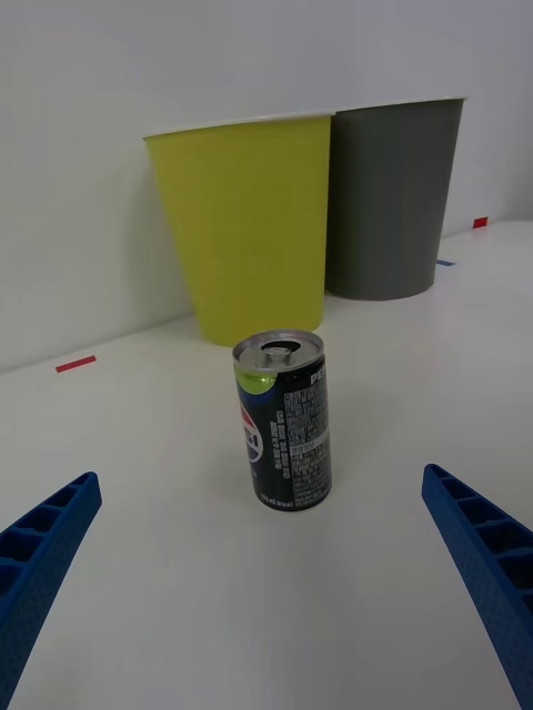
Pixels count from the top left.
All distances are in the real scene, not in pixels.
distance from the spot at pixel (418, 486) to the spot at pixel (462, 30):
75.4 cm
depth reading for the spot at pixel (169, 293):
60.1 cm
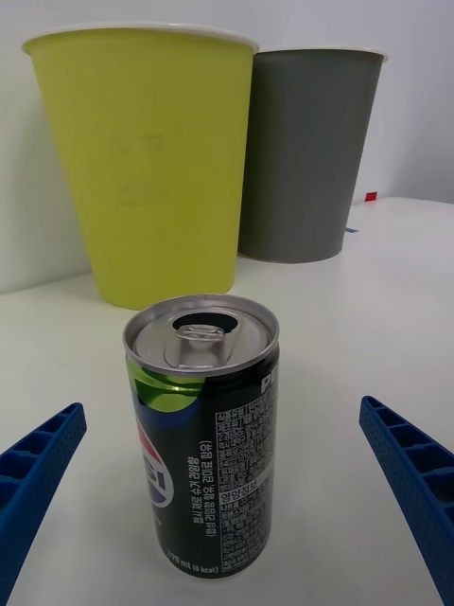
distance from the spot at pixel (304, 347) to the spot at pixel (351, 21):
59.3 cm
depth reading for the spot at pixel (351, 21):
59.9 cm
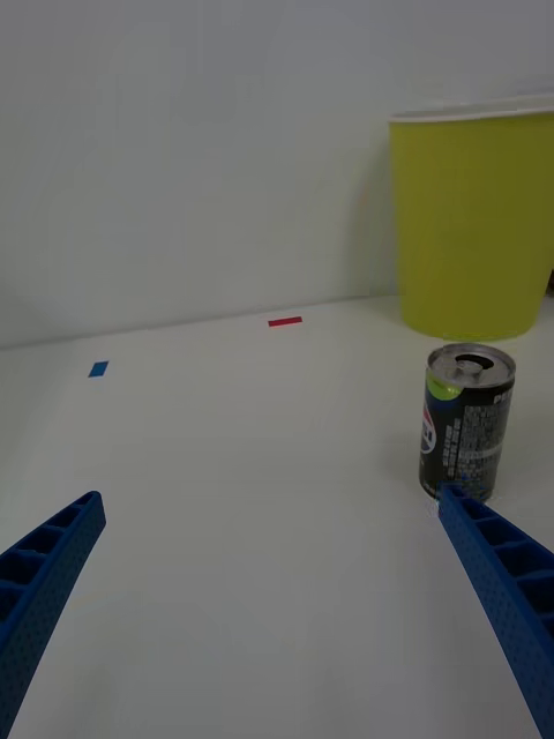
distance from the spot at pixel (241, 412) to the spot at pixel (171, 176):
31.7 cm
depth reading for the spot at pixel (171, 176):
55.9 cm
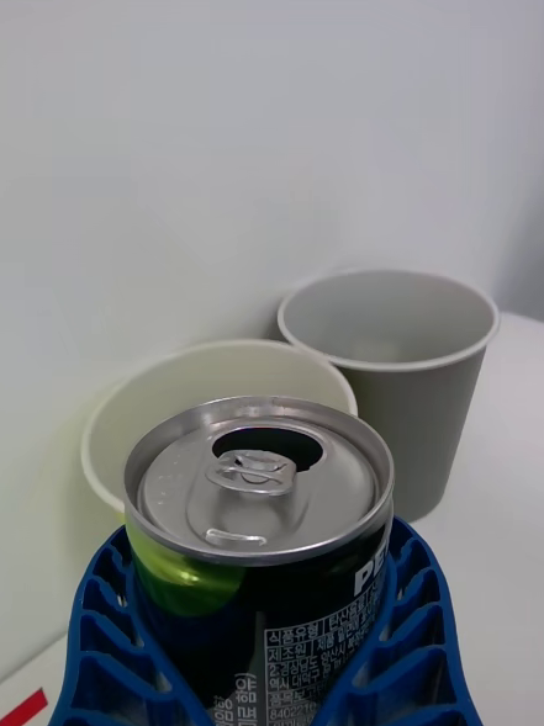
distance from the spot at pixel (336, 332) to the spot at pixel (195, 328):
17.6 cm
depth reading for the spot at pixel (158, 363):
44.2 cm
